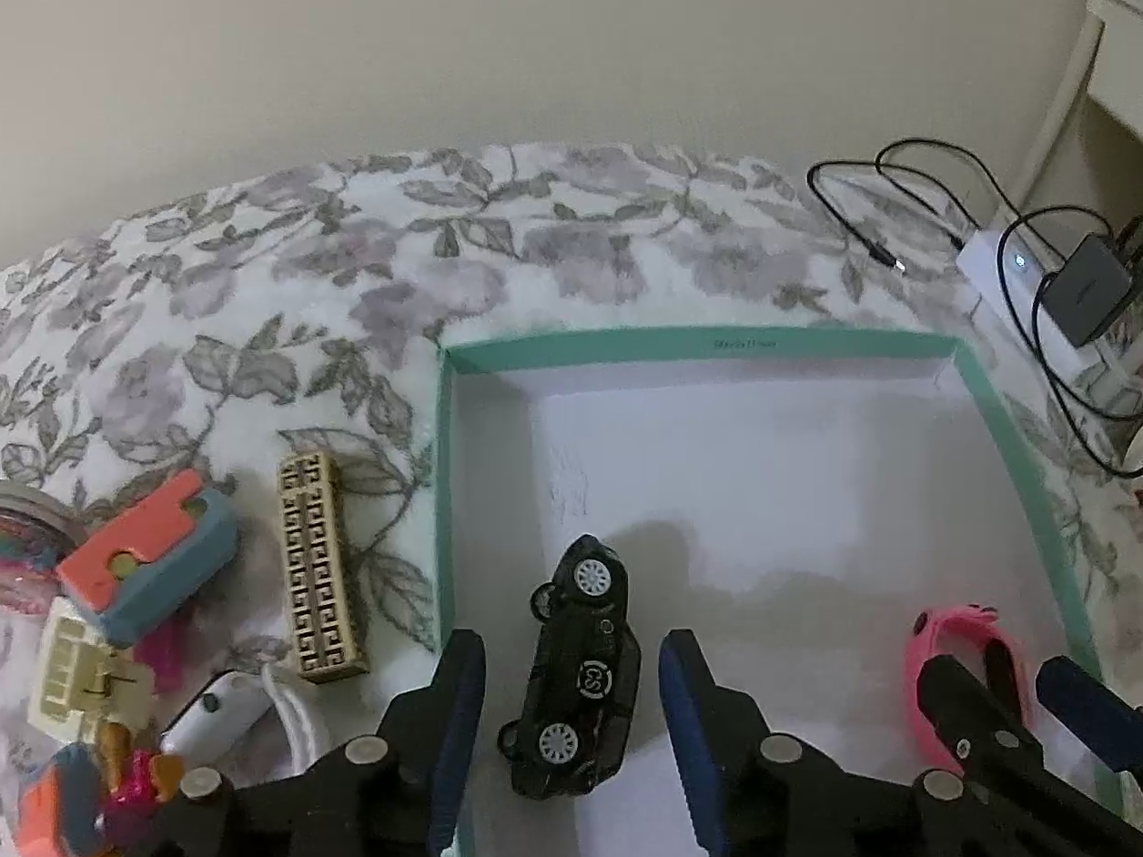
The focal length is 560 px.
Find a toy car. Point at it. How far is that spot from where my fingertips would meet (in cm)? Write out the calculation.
Where the fingertips would meet: pixel (566, 647), depth ≈ 13.1 cm
Toy car: pixel (577, 670), depth ≈ 13.8 cm
Forward = object depth - fingertip depth = 13.8 - 13.1 = 0.7 cm
Right of the fingertips ≈ 0.3 cm
Down from the fingertips ≈ 0.8 cm
Distance = sqrt(forward^2 + right^2 + down^2) = sqrt(0.7^2 + 0.3^2 + 0.8^2) = 1.1 cm
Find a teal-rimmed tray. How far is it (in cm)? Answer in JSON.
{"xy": [698, 344], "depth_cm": 20.5}
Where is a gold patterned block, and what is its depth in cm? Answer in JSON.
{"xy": [320, 569], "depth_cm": 16.8}
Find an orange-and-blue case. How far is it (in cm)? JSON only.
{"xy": [152, 556], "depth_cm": 14.8}
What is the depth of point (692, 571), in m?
0.184
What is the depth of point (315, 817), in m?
0.062
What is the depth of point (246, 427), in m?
0.210
